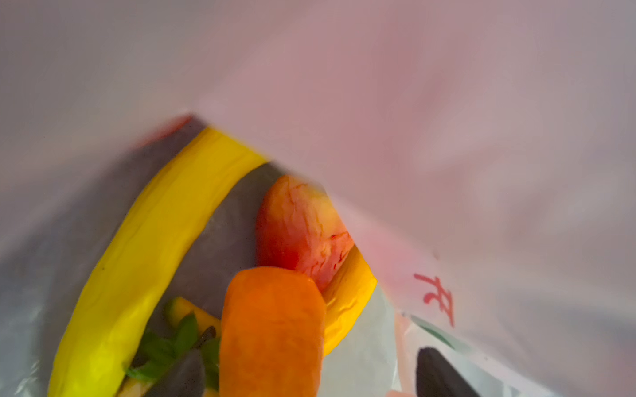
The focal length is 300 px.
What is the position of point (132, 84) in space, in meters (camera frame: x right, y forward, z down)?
(-0.084, 0.130, -0.048)

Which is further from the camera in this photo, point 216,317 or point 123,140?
point 216,317

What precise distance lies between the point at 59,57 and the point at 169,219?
2.94 inches

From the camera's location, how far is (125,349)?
0.111 meters

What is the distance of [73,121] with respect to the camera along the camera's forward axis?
0.117m

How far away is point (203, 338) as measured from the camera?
0.132 metres

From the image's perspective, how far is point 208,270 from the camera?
0.154m

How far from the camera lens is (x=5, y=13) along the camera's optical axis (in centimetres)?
10.3

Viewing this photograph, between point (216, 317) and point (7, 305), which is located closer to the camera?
point (7, 305)

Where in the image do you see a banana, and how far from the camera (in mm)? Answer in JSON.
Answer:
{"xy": [149, 268], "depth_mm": 113}

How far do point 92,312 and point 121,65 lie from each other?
9.7 cm

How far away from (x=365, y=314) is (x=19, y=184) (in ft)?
0.691

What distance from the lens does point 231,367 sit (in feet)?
0.349

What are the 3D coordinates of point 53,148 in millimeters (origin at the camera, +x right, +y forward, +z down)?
(-106, 113, -18)

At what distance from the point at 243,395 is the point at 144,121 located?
11.6 cm

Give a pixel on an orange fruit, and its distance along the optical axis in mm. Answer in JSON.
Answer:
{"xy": [271, 351], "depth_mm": 109}

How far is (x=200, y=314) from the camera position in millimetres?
141

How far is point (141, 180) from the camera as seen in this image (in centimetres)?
13.3
